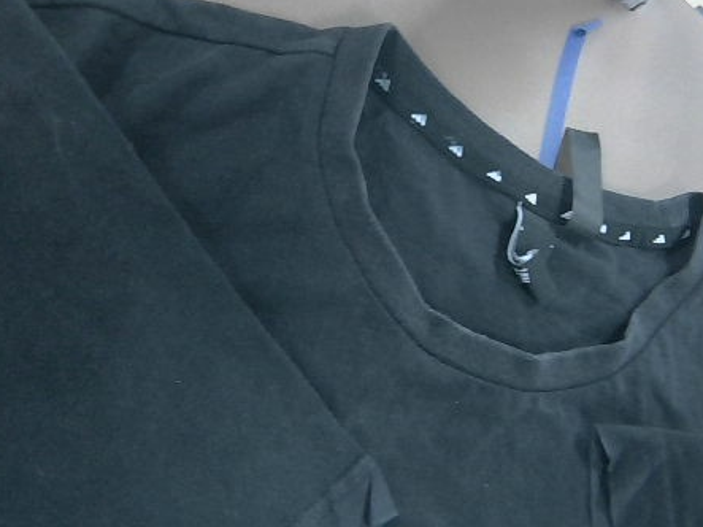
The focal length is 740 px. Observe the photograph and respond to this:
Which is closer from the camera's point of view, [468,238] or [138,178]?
[138,178]

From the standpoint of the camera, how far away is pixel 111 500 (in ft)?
0.764

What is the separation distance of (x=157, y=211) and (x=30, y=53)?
0.211 feet

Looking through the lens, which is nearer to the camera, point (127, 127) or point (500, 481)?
point (127, 127)

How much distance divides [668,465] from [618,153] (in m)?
0.147

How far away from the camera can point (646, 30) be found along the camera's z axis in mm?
374

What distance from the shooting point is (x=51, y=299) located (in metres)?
0.237

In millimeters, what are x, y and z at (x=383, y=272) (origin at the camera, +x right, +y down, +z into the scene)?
(12, 3, 278)

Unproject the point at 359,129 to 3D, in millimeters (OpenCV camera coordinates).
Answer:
(3, -54, 293)

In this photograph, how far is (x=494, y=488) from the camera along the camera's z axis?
284mm

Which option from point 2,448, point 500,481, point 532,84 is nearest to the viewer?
point 2,448

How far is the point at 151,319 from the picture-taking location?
0.248 meters

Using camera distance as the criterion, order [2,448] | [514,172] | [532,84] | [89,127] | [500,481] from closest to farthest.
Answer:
[2,448], [89,127], [500,481], [514,172], [532,84]

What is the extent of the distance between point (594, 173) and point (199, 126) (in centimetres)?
17.6

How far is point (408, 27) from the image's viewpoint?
0.315m

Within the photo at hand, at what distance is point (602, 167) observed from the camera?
344 mm

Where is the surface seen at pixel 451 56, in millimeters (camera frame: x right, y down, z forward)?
(44, -92, 321)

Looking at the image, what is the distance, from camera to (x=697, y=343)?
0.341 meters

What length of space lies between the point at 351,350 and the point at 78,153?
11.4cm

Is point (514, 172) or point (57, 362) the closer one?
point (57, 362)

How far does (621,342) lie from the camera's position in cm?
31.6

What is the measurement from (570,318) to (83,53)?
8.52 inches
